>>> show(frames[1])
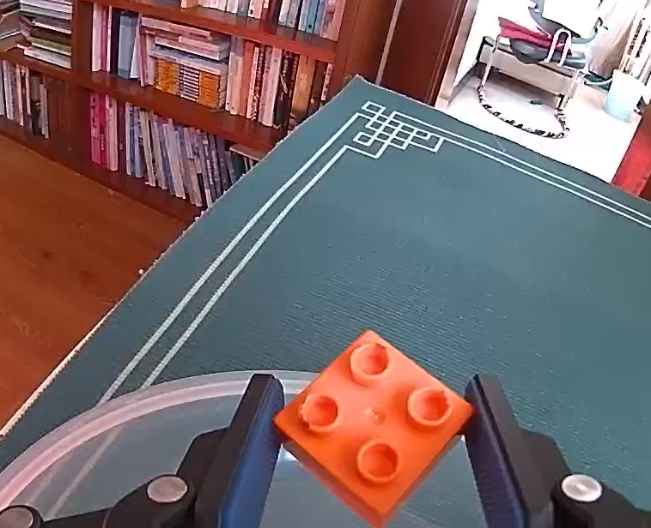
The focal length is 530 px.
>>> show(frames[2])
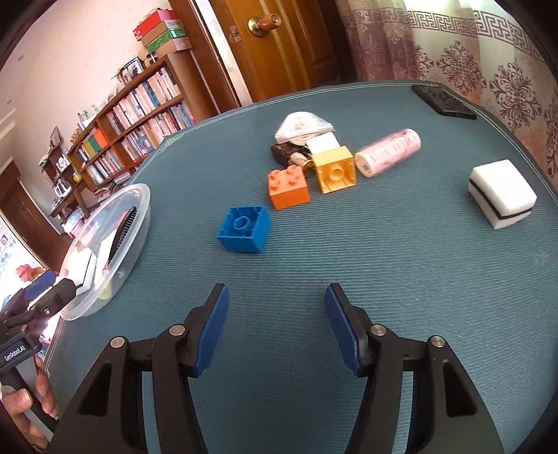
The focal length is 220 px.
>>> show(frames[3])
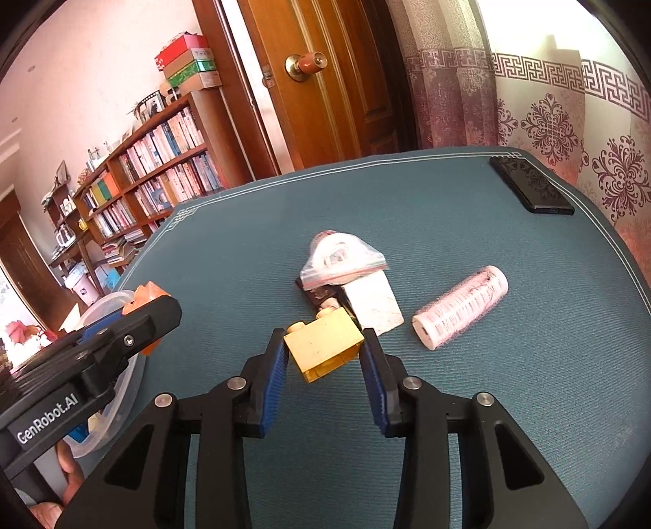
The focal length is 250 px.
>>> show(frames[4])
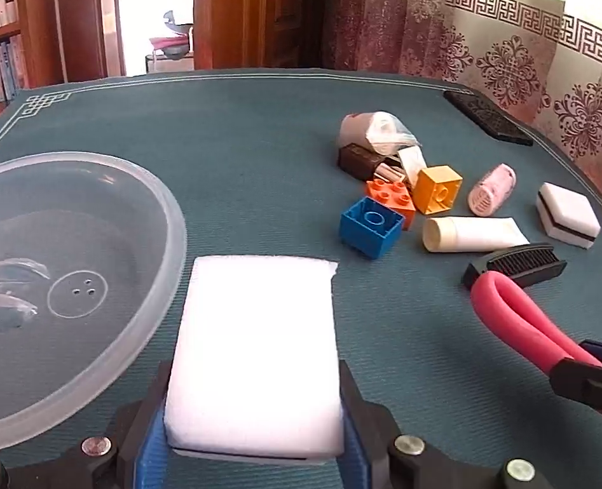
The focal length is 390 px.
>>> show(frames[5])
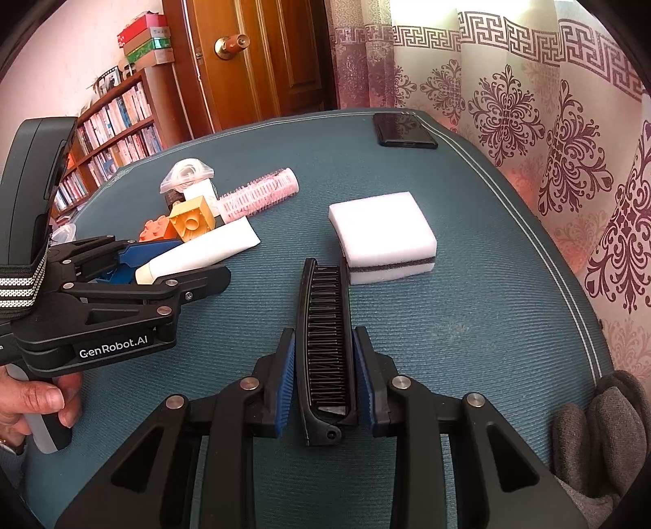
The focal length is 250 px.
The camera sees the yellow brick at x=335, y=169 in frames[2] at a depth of 16.5 centimeters.
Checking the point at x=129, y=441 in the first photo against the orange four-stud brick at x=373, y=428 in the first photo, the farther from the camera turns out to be the point at x=129, y=441 in the first photo.
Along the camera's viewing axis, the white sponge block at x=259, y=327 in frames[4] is 10.5 centimeters out.
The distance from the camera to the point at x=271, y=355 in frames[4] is 10.0 centimeters.
